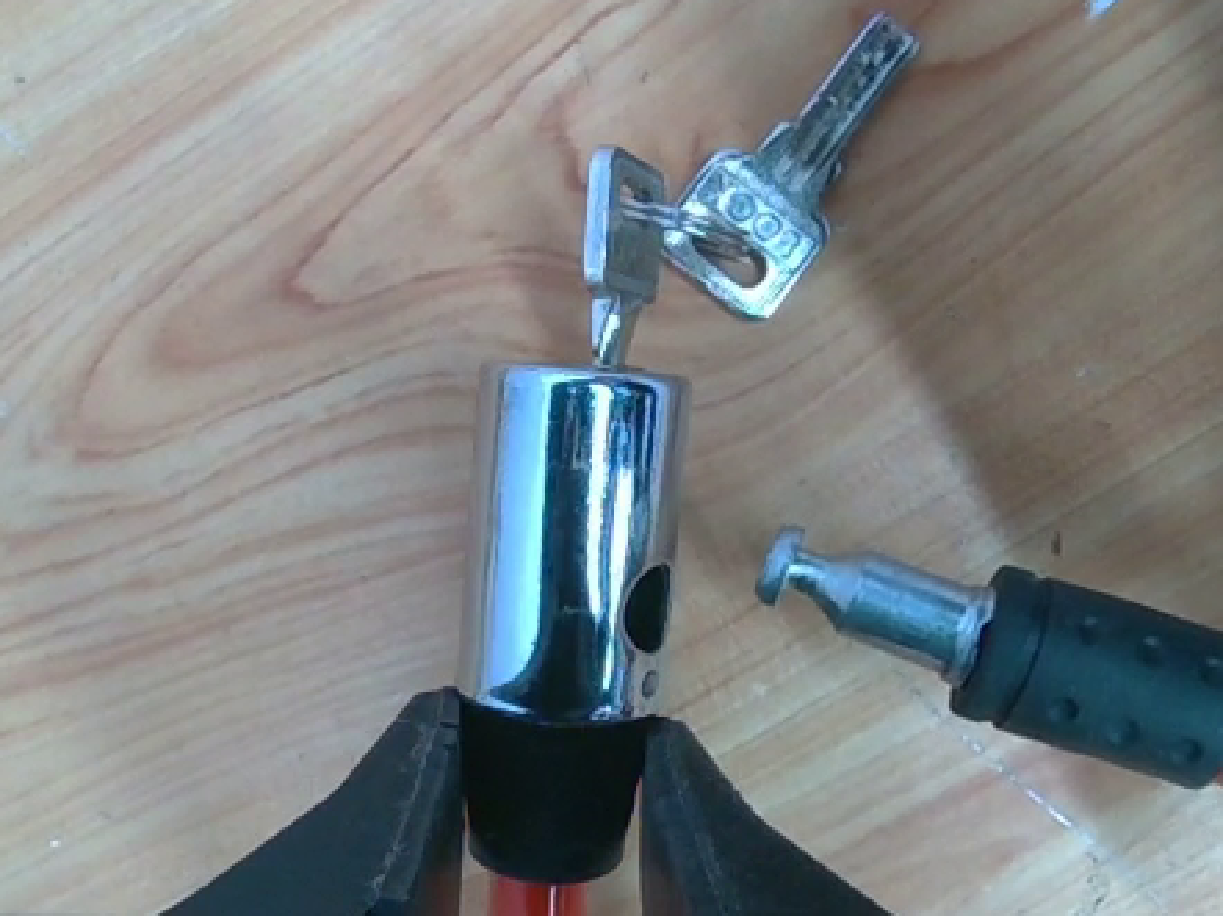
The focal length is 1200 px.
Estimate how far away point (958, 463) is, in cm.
15.6
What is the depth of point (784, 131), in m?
0.15
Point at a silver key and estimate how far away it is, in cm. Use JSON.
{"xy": [759, 189], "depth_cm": 15.1}
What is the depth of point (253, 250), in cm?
16.2
